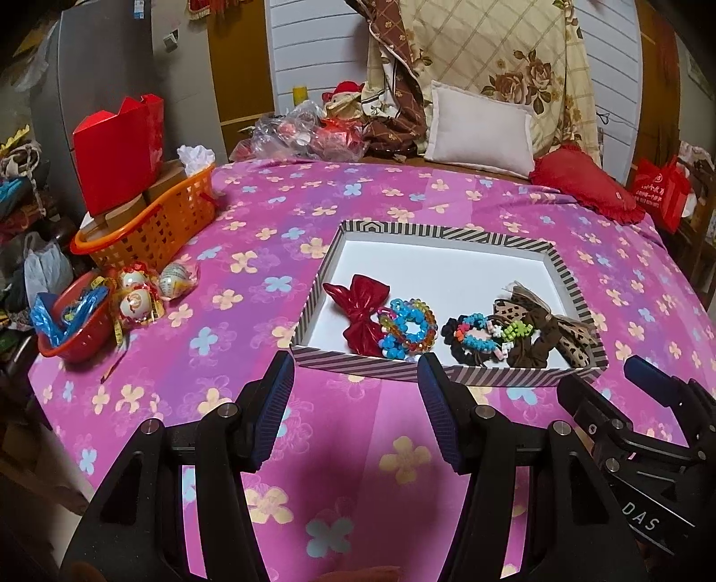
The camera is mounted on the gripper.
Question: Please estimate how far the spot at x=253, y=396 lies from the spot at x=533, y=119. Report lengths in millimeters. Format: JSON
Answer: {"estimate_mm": 1252}

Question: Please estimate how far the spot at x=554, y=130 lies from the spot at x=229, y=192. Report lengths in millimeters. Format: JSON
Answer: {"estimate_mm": 1166}

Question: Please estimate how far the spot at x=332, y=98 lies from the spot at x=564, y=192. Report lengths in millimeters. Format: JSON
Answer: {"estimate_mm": 923}

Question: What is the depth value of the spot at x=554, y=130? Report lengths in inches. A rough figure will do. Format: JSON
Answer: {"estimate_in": 29}

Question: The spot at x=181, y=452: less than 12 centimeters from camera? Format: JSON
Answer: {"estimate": true}

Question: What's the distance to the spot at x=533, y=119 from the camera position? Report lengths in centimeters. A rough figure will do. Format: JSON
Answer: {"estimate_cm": 77}

